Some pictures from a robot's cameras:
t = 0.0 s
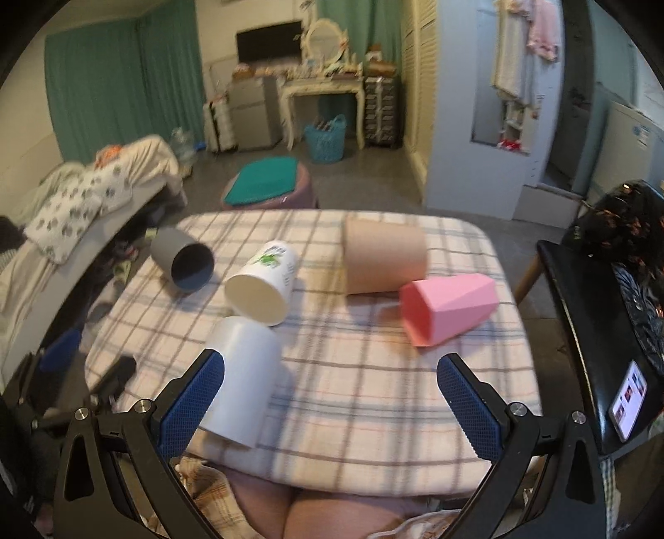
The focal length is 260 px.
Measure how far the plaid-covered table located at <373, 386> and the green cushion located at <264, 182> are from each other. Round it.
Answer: I'd say 0.60 m.
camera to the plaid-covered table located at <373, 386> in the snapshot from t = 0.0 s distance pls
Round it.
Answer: 0.22 m, roughly.
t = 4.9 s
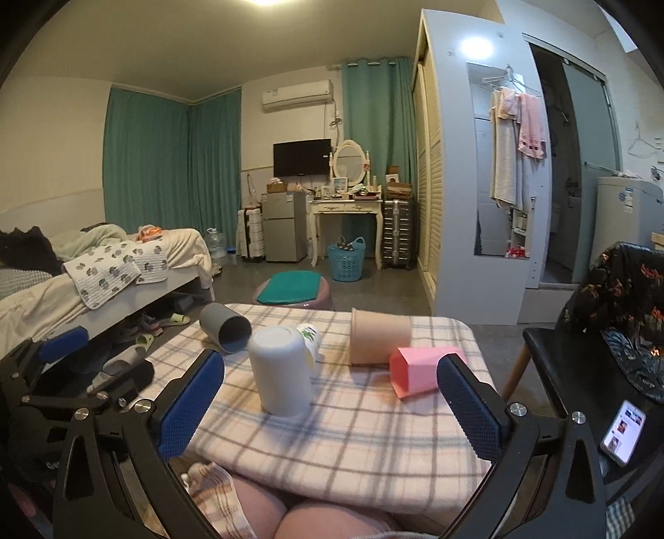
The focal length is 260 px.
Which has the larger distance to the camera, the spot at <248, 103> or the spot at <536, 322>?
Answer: The spot at <248, 103>, I'd say.
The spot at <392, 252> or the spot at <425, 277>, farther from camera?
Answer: The spot at <392, 252> is more distant.
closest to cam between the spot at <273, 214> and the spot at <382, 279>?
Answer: Pretty sure it's the spot at <382, 279>.
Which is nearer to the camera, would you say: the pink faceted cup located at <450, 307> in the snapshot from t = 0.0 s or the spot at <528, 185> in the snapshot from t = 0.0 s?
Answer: Pretty sure it's the pink faceted cup located at <450, 307> in the snapshot from t = 0.0 s.
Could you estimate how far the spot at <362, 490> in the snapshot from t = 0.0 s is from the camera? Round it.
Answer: The depth is 0.15 m.
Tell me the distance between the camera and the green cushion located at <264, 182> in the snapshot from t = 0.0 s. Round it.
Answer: The depth is 0.65 m.
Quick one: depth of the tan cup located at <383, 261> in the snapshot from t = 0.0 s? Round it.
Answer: I'd estimate 0.25 m.
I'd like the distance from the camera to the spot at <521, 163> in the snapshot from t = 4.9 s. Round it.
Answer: That's 1.00 m.
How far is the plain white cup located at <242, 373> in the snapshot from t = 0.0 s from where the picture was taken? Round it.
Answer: Looks like 0.17 m.
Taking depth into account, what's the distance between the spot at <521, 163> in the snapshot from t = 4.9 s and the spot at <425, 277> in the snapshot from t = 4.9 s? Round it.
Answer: That's roughly 1.24 m.
